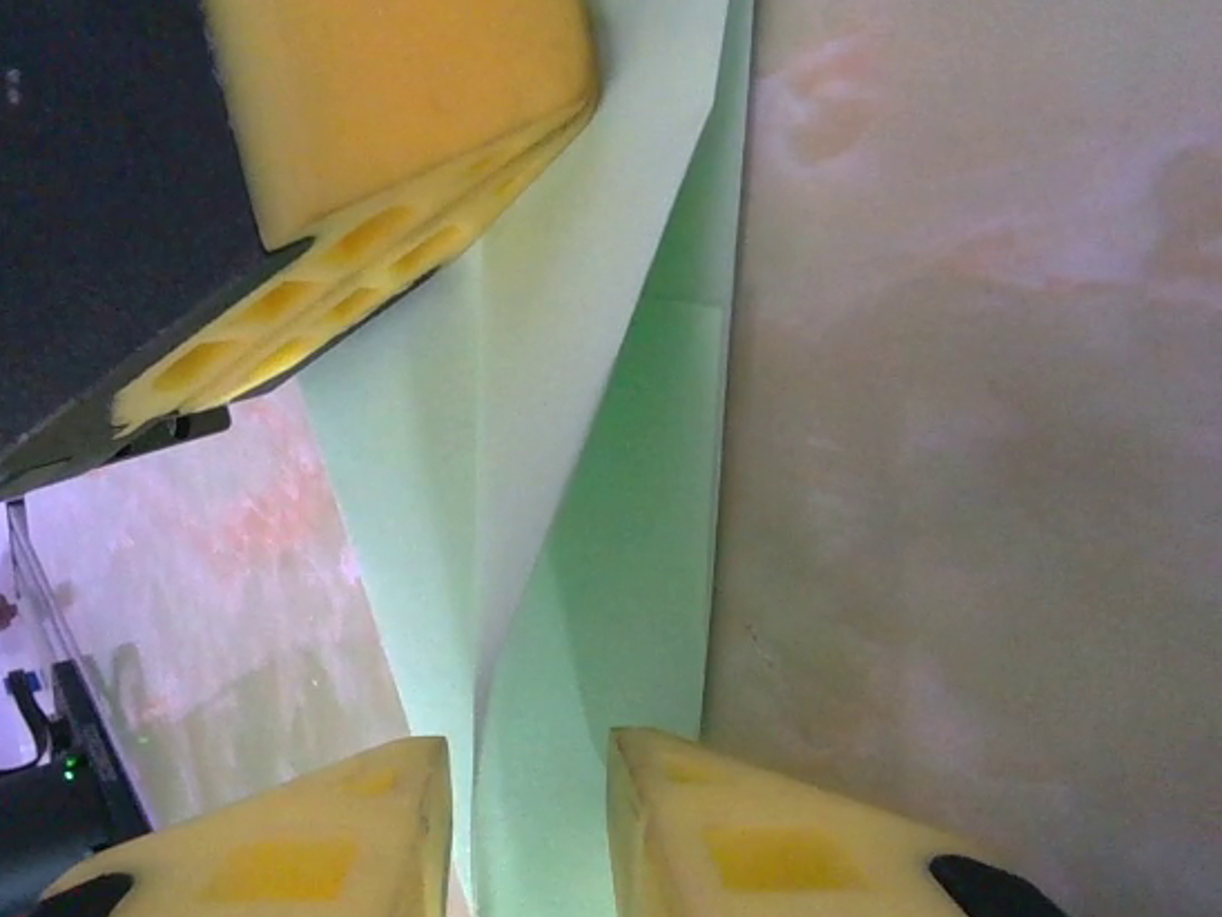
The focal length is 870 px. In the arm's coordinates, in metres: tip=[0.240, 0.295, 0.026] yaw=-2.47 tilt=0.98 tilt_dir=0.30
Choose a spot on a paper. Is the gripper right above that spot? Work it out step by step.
Paper: pixel (451, 411)
Where the gripper would land: (633, 735)
Offset right in the picture ≈ -0.035 m
Offset up in the picture ≈ 0.036 m
Picture right, in the arm's axes = (cos(yaw), sin(yaw)) = (cos(-2.47), sin(-2.47)) = (-0.783, -0.622)
Picture up, in the arm's axes = (-sin(yaw), cos(yaw)) = (0.622, -0.783)
Move = offset right · picture right + offset up · picture up = -0.035 · (-0.783, -0.622) + 0.036 · (0.622, -0.783) = (0.050, -0.006) m
Target = tip + move = (0.240, 0.295) + (0.050, -0.006) = (0.290, 0.289) m
Distance to move = √(0.050² + (-0.006)²) = 0.050 m
Lined up (within 0.02 m)? 0.050 ≥ 0.02, so no
